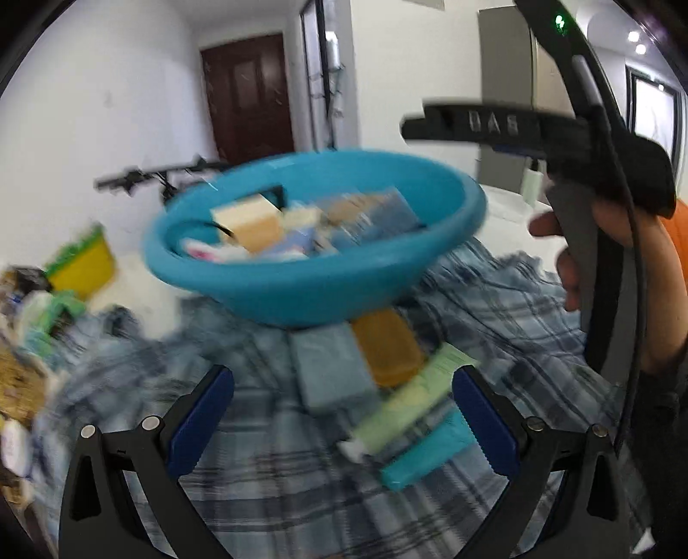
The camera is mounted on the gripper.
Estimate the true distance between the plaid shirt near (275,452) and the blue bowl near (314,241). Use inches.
Approx. 7.8 in
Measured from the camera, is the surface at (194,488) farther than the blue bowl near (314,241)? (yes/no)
No
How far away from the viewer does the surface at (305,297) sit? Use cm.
Approx. 16.6 cm
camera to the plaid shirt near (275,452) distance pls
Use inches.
Approx. 5.4 in
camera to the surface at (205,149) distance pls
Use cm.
Approx. 255.2 cm
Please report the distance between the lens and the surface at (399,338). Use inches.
Approx. 7.7 in
